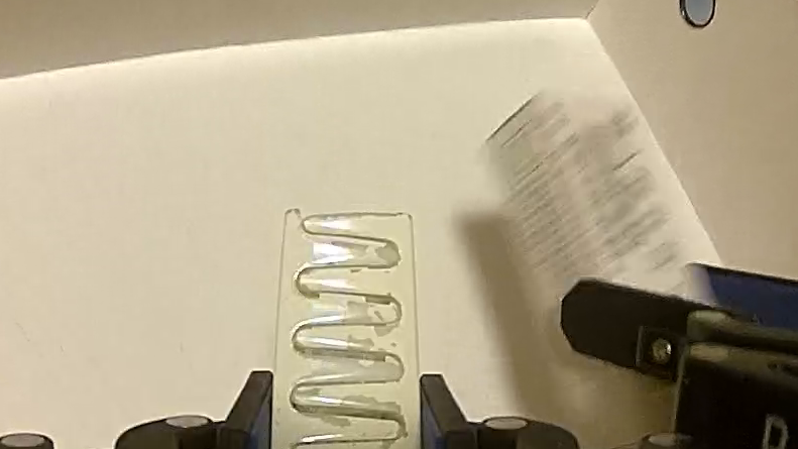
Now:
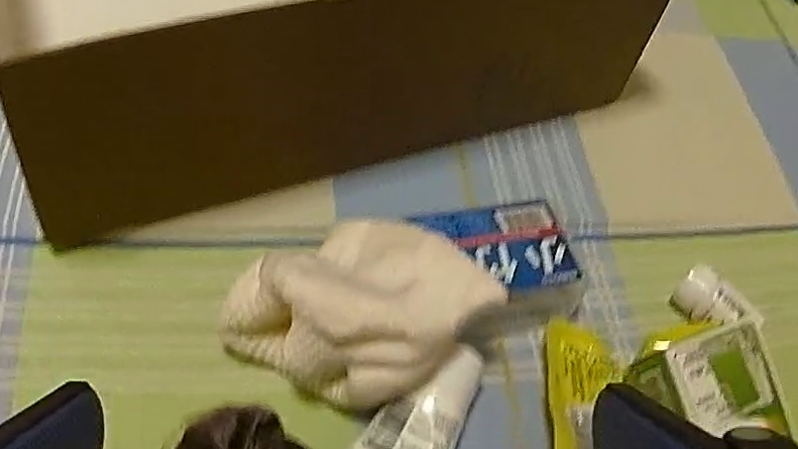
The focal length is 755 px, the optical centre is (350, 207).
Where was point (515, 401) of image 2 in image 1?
out of view
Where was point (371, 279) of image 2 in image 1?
out of view
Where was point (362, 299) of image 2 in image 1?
out of view
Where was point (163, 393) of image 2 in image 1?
out of view
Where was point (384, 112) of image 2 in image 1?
out of view
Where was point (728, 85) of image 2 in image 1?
out of view
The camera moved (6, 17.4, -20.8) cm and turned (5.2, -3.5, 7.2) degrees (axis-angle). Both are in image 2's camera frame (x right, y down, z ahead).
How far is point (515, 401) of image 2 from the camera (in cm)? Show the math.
In image 1: out of view, so can't triangulate
Estimated depth ≈ 32.0 cm
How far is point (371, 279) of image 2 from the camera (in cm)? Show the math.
In image 1: out of view, so can't triangulate
Estimated depth ≈ 29.2 cm
